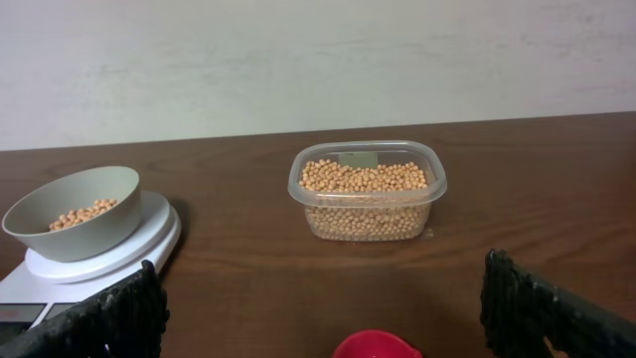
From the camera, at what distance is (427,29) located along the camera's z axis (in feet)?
1.72

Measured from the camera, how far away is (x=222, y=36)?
0.54 meters

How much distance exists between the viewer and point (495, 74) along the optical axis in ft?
1.82

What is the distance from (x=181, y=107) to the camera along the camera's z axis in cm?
61.2

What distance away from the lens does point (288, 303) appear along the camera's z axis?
11.54 inches

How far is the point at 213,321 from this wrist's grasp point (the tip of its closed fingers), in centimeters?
23.0

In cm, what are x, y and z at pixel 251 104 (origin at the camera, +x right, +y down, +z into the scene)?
(-11.8, -13.5, 60.3)

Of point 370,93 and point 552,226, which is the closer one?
point 552,226

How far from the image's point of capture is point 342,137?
0.59 metres

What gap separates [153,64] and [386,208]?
19.80 inches

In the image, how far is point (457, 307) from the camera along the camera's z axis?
10.73 inches

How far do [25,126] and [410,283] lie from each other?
78.8cm

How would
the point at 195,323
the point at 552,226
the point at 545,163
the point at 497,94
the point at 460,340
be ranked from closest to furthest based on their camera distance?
the point at 460,340
the point at 195,323
the point at 552,226
the point at 545,163
the point at 497,94

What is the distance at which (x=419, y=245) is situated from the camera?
34.0 centimetres

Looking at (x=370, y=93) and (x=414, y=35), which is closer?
(x=414, y=35)

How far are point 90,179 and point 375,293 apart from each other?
0.34 meters

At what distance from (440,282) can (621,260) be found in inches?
6.73

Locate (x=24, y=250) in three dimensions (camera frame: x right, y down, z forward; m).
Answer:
(-0.361, 0.091, 0.397)

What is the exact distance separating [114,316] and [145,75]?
2.004 feet

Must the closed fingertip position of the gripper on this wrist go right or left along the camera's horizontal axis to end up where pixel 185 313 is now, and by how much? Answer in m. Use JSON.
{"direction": "left", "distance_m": 0.118}

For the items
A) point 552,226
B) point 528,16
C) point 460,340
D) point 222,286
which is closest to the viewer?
point 460,340

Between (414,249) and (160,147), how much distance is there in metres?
0.52

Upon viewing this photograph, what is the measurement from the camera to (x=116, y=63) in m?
0.57

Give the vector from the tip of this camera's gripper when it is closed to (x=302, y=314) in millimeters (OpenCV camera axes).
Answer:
(-11, 85, 187)

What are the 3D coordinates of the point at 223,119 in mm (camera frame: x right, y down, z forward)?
(-177, -110, 621)

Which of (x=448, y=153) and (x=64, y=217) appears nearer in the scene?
(x=64, y=217)

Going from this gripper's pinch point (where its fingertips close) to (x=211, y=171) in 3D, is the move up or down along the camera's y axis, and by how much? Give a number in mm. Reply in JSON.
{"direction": "up", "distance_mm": 44}
